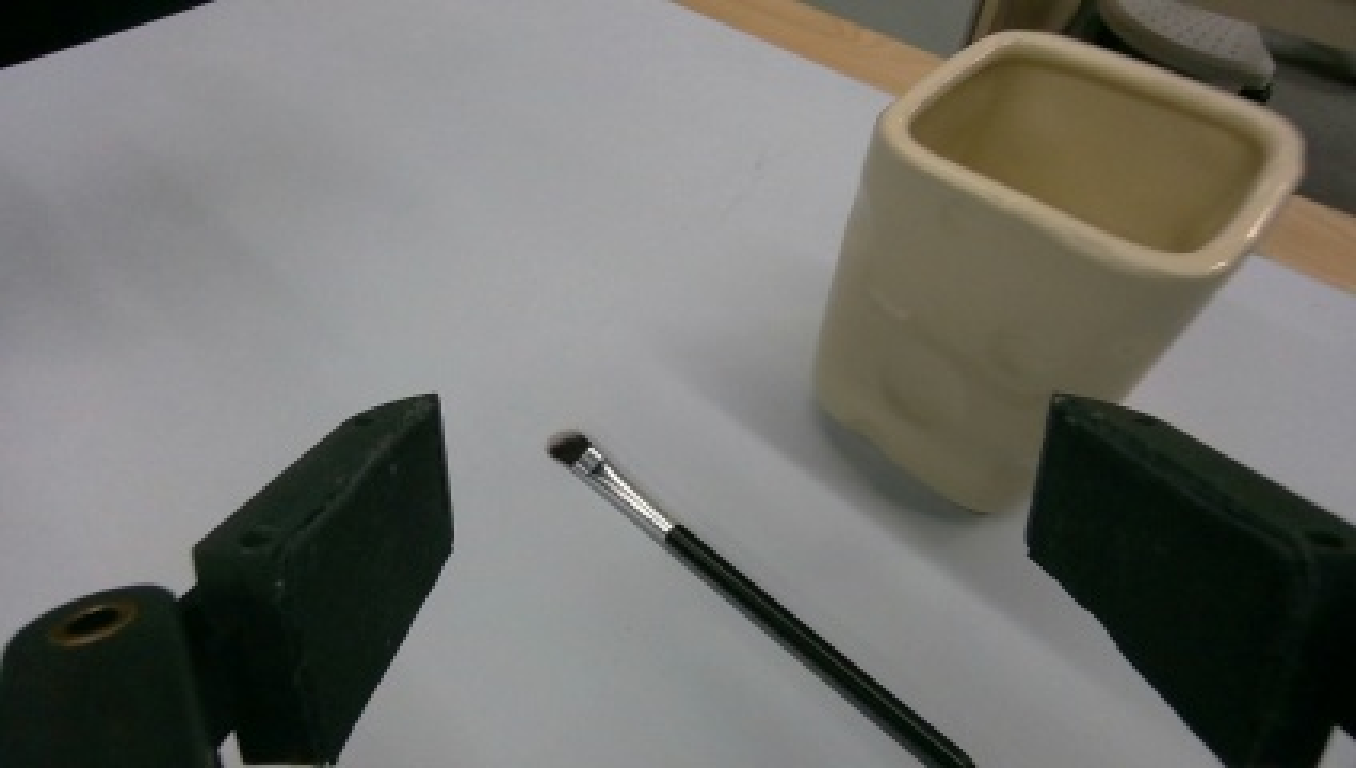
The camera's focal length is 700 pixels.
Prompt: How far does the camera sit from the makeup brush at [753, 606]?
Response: It's about 19.8 cm away.

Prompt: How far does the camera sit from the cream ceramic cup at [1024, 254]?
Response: It's about 14.6 cm away.

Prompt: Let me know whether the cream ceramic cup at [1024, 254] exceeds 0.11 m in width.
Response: nope

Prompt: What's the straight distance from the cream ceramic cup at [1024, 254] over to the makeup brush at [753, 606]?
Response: It comes to 11.7 cm.

